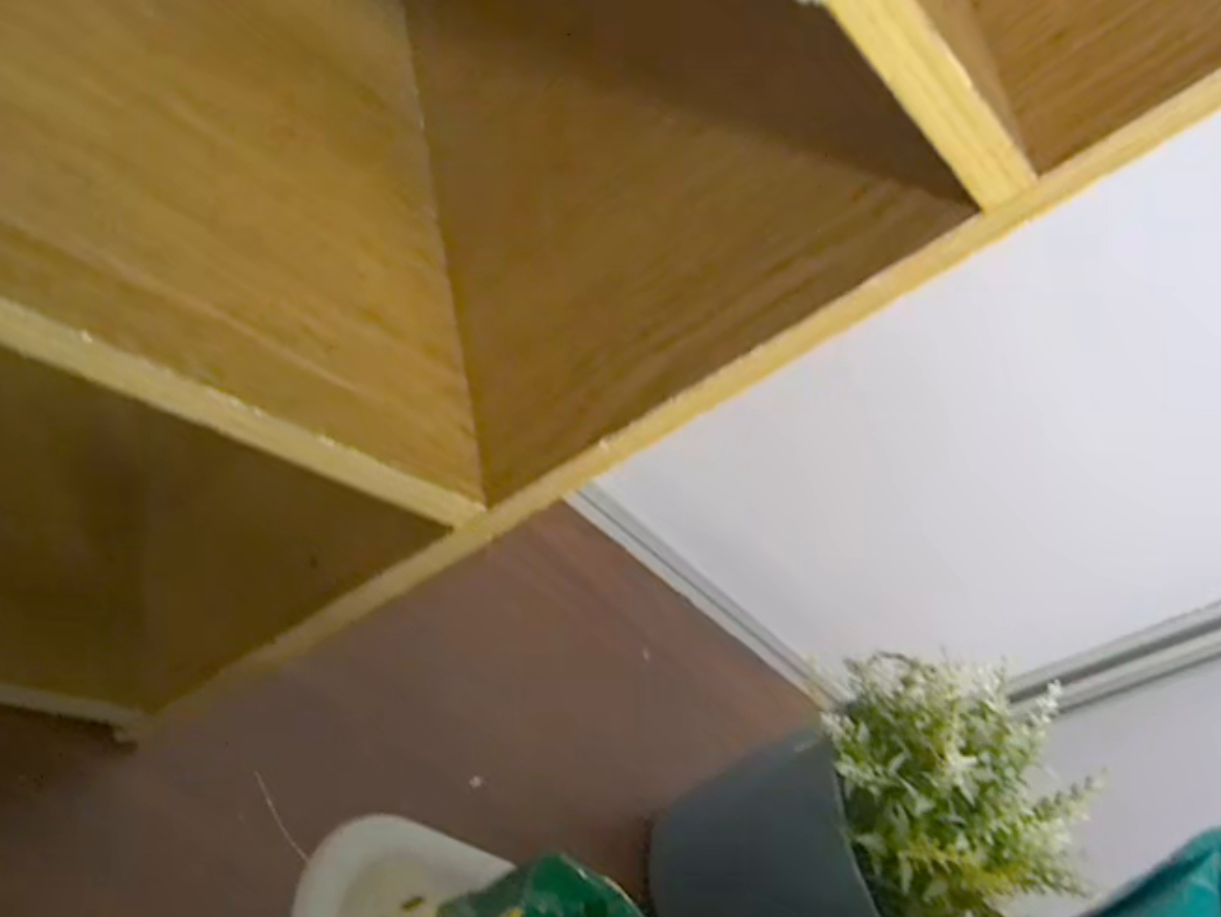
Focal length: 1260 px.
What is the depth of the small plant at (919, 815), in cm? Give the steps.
True size ≈ 9.2 cm
Edge pixels: (851, 843), (1040, 767)
Apparent size = sqrt((1040 - 851)^2 + (843 - 767)^2) = 204 px
Depth = focal length * true size / apparent size = 1260 * 9.2 / 204 = 56.8 cm
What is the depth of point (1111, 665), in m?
0.943
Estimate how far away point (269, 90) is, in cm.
31.9
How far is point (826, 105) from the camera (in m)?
0.280
